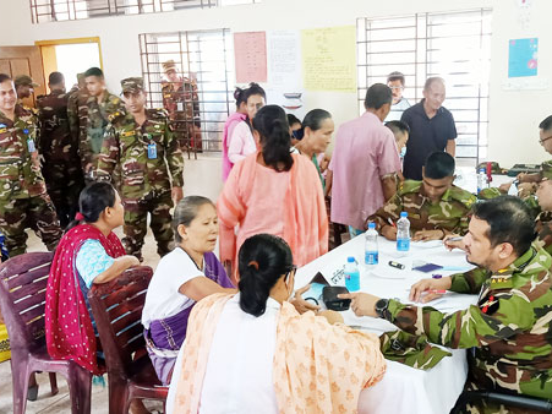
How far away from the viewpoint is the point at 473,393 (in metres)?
1.99

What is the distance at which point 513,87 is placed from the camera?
4862mm

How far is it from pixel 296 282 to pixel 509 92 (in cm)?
313

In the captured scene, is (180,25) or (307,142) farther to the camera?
(180,25)

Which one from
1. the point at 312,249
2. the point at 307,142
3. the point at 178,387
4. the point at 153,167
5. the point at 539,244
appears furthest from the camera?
the point at 153,167

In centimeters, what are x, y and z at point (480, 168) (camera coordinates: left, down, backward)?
(-162, -30, -479)

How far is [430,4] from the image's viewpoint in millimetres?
5046

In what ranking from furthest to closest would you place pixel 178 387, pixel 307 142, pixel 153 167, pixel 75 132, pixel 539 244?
1. pixel 75 132
2. pixel 153 167
3. pixel 307 142
4. pixel 539 244
5. pixel 178 387

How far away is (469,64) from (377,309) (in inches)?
144

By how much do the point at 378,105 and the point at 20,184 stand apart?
2982 mm

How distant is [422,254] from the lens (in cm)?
301

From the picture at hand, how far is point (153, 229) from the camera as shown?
16.6 ft

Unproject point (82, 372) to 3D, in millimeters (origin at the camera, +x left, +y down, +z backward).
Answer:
(829, 711, -2608)

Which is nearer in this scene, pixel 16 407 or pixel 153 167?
pixel 16 407

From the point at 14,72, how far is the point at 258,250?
5.90 meters

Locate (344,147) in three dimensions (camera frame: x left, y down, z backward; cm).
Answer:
(-45, -39, -397)

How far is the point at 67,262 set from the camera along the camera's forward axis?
8.47 ft

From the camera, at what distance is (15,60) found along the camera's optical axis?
672 centimetres

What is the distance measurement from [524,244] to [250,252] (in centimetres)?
88

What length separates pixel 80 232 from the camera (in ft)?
8.63

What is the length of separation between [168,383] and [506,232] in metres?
1.38

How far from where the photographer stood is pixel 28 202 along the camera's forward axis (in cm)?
505
